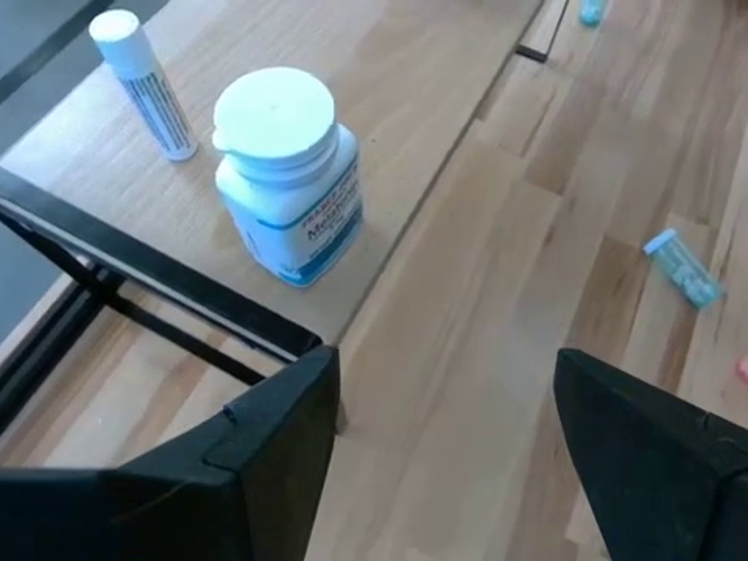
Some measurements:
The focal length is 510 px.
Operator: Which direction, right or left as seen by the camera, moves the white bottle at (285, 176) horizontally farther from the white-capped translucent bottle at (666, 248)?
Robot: left
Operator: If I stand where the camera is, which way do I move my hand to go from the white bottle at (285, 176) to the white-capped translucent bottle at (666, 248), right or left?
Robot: right
